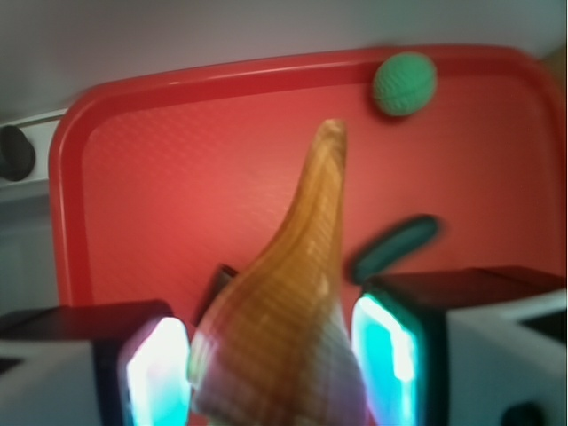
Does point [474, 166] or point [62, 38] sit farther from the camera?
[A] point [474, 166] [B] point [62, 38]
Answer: A
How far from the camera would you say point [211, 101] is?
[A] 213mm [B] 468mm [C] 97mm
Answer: A
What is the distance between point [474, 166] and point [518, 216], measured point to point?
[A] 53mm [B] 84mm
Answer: A
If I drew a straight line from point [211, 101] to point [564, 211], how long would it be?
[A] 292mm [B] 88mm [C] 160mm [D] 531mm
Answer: A
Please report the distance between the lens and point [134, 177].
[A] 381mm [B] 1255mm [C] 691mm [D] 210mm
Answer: D
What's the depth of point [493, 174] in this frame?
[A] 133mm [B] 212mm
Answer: B
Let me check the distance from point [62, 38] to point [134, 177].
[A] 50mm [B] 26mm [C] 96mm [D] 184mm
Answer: C
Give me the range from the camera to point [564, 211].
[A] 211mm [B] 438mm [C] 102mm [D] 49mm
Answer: A
